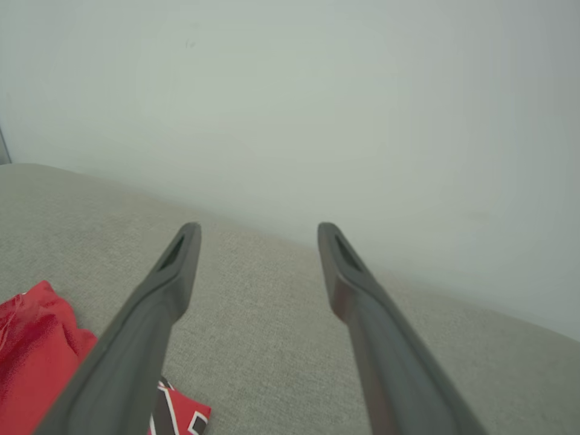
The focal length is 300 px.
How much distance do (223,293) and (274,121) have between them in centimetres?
33.2

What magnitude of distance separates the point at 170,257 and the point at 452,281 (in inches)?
23.58

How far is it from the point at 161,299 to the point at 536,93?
534 mm

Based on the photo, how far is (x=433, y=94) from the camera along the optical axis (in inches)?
17.74

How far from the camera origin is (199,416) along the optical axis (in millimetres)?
210

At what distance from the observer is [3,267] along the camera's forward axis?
11.83 inches

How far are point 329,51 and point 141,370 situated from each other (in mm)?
505

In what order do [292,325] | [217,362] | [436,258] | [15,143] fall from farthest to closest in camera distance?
[15,143]
[436,258]
[292,325]
[217,362]

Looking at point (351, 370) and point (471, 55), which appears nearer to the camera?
point (351, 370)

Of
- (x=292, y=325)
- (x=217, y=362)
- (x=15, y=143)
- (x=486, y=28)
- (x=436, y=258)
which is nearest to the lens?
(x=217, y=362)

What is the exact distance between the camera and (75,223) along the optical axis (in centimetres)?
39.8

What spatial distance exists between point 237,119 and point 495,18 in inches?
15.86

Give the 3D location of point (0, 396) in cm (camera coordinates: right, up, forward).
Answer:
(-20.3, -12.7, 17.9)

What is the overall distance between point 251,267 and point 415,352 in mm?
331

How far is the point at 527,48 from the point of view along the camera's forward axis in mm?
401

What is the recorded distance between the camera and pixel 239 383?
0.251m

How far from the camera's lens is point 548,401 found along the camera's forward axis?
307mm

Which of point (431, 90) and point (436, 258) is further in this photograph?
point (436, 258)

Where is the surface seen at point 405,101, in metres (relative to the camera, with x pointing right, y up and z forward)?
(0.172, 0.175, 0.464)

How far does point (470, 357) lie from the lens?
33.3 centimetres

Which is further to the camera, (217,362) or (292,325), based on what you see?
(292,325)

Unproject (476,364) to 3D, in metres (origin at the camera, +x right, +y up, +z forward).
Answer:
(0.194, -0.154, 0.328)

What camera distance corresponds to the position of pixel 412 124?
0.475 meters
